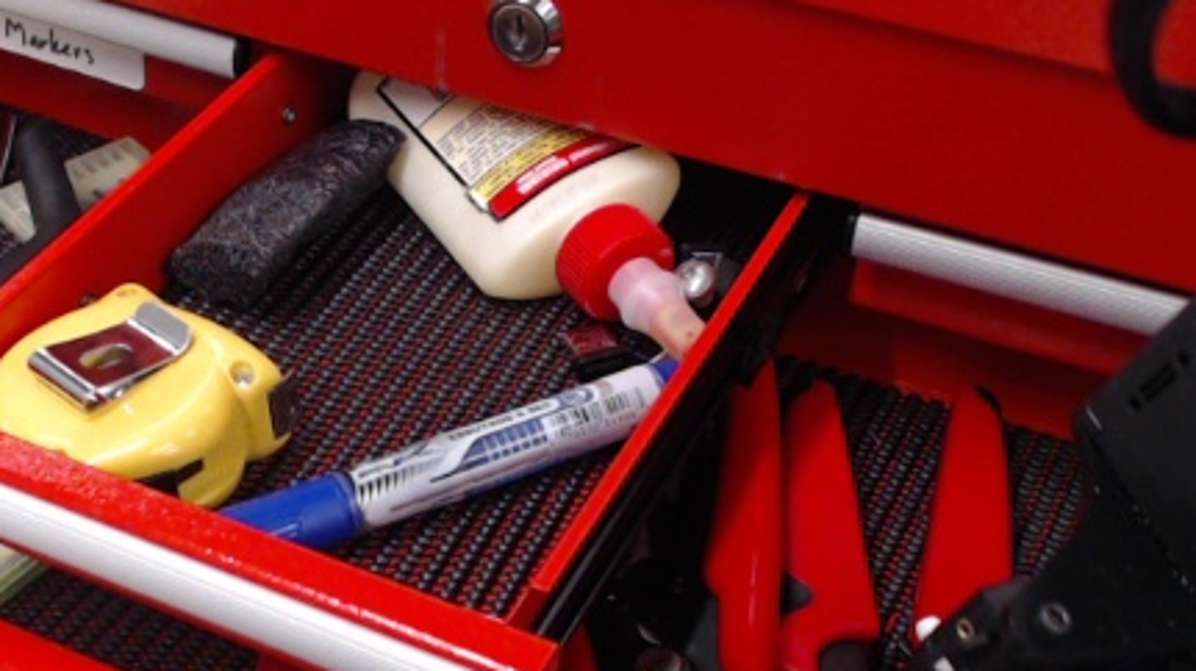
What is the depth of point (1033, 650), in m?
0.256
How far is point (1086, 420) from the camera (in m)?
0.285
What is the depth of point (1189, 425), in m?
0.267
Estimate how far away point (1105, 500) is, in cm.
27.5
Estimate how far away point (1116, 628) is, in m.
0.261
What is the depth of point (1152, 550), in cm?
27.2
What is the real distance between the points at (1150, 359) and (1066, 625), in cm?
4.8
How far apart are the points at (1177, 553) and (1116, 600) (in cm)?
1.8
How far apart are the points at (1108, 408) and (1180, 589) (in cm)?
3.3
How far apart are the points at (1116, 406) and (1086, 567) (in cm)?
3.1
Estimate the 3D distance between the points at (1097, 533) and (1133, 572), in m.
0.008
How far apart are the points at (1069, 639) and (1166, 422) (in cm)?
4.2
